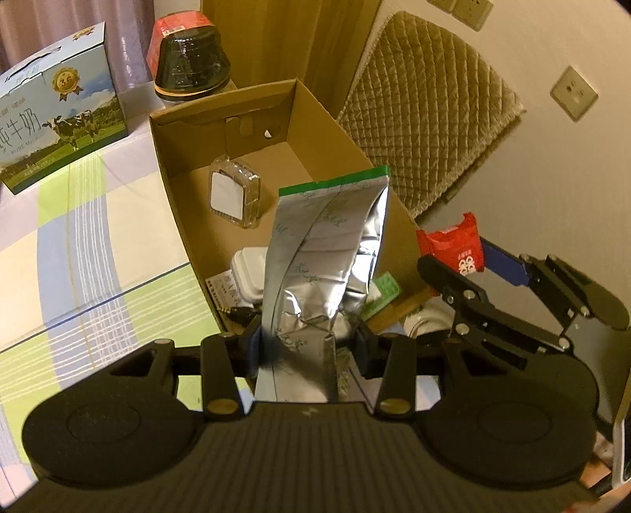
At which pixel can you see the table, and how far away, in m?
(79, 245), 0.344 m

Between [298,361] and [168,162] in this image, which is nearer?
[298,361]

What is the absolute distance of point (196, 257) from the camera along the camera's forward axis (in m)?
0.371

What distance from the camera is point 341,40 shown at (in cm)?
64.4

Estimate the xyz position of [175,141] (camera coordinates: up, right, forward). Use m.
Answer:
(0.149, -0.188, 0.349)

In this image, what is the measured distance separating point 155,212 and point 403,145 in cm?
60.1

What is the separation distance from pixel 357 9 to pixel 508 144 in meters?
0.505

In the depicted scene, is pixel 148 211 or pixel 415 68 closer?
pixel 148 211

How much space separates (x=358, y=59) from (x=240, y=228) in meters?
0.620

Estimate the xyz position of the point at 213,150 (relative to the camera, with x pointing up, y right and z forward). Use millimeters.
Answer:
(148, -147, 399)

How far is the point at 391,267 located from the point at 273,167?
0.777ft

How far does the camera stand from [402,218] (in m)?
0.297

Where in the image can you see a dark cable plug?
(241,314)

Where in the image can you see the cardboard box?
[300,130]

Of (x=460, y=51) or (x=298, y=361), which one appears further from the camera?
(x=460, y=51)

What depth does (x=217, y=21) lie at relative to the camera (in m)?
0.436

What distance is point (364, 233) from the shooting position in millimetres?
123

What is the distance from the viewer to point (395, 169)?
756 mm

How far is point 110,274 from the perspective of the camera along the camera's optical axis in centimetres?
34.1

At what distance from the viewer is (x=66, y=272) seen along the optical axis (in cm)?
32.4
